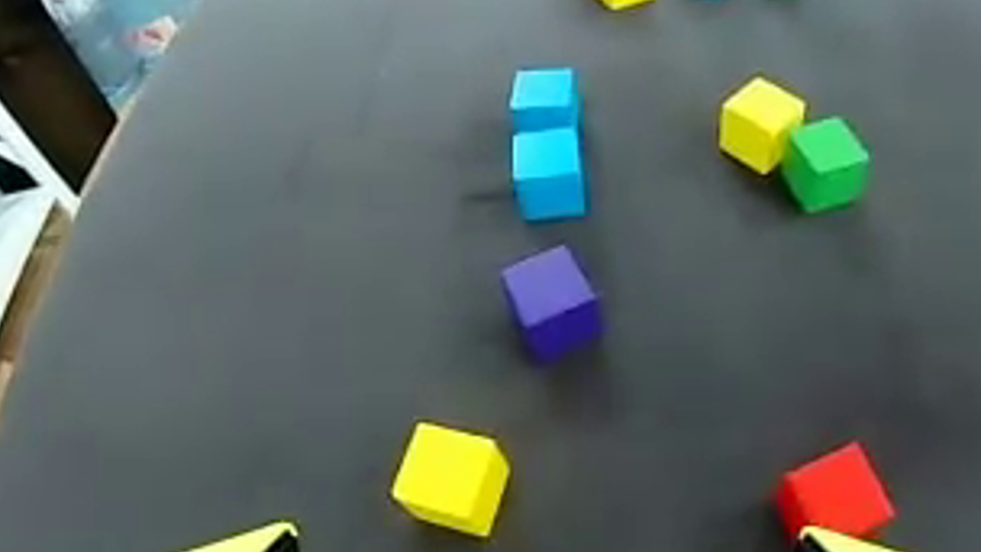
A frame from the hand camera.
Question: If the photo were rotated 180 degrees, would the small purple cube located at <553, 298> be to the right or left of the yellow cube located at <759, 114>?
Answer: right

Question: In a Ken Burns effect going from the small purple cube located at <553, 298> to the yellow cube located at <759, 114>, does the view drift right or left?
Answer: right

Question: From the camera's view, can you rule out the blue cube located at <546, 153> being to the right of the red cube located at <830, 492>?
Answer: yes

Question: If the blue cube located at <546, 153> tows the red cube located at <830, 492> behind it, which way is the pair heading in the image, right or left?
Answer: left

